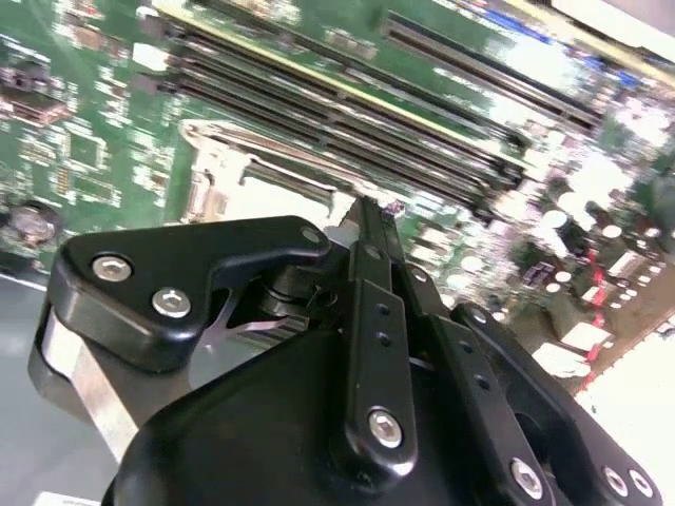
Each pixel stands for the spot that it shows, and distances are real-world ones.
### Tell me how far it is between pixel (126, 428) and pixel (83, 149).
roughly 6.5 inches

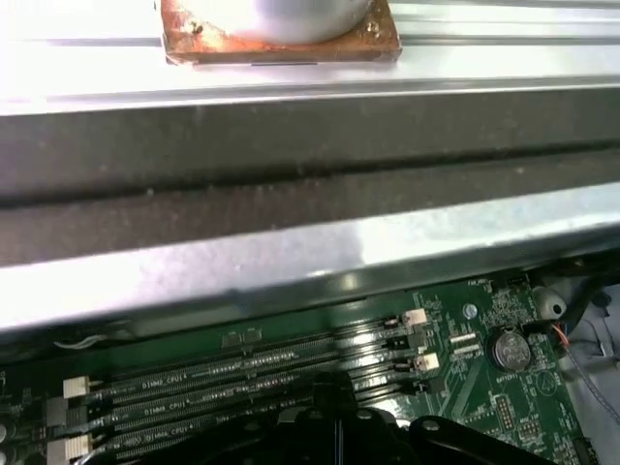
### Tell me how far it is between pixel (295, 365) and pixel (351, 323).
roughly 1.3 inches

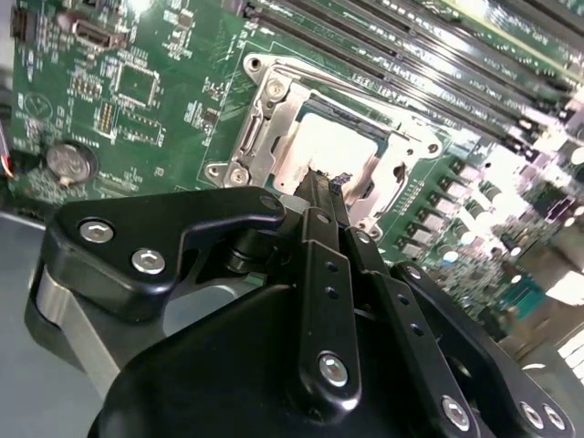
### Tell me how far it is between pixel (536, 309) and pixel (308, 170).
roughly 6.7 inches

